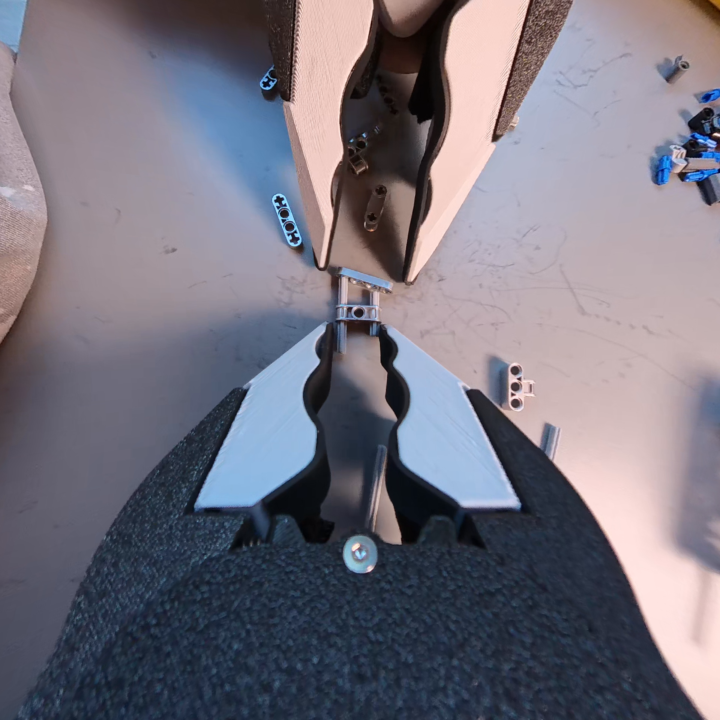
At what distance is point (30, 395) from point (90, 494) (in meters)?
0.055

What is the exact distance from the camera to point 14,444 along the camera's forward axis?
138mm

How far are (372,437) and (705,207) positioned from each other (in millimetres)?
237

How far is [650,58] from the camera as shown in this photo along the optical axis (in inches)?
7.60

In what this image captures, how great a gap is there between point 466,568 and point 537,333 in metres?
0.143

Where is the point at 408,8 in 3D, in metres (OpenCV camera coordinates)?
(0.019, -0.135, 0.116)

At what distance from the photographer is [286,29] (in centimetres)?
10.0

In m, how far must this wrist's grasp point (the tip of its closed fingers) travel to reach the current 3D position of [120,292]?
0.122

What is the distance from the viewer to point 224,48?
0.177 metres

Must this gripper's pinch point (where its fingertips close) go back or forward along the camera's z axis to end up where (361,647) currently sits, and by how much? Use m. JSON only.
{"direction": "back", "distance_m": 0.111}

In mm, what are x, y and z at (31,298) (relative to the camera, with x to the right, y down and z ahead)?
(-162, -30, 149)

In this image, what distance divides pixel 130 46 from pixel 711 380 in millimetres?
373

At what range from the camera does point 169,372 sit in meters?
0.147

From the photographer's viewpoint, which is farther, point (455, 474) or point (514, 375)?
point (514, 375)

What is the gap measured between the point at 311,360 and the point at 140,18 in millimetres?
239

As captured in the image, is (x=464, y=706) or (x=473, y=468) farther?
(x=473, y=468)

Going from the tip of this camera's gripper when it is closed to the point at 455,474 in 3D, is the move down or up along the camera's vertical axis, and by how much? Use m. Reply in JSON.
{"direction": "down", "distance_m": 0.041}

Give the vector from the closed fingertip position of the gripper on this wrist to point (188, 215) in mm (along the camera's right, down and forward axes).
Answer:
(-91, -63, 8)

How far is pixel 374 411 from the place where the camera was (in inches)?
5.89

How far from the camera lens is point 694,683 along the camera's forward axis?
137 millimetres

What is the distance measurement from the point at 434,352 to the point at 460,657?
0.413ft

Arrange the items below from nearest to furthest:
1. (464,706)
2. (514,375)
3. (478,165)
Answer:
(464,706), (478,165), (514,375)

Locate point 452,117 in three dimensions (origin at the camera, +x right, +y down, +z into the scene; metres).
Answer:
(0.034, -0.090, 0.112)

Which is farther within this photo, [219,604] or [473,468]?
[473,468]

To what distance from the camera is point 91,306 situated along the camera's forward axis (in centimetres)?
15.0

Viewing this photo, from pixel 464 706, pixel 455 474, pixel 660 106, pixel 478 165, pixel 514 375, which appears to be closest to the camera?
pixel 464 706

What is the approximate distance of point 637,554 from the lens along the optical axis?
0.145 meters
